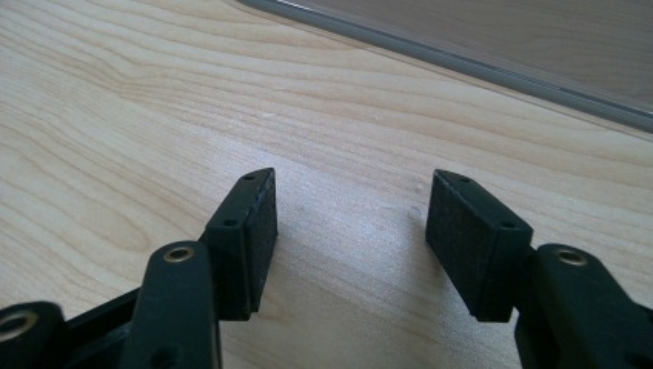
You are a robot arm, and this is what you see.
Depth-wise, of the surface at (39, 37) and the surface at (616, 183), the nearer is the surface at (616, 183).
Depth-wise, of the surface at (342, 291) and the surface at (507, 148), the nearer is the surface at (342, 291).
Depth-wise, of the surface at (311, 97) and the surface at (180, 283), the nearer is the surface at (180, 283).
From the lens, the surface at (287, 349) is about 3.6 inches away.
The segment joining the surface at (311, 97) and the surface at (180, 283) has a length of 3.9 inches.
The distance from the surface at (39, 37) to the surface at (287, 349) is 7.1 inches.
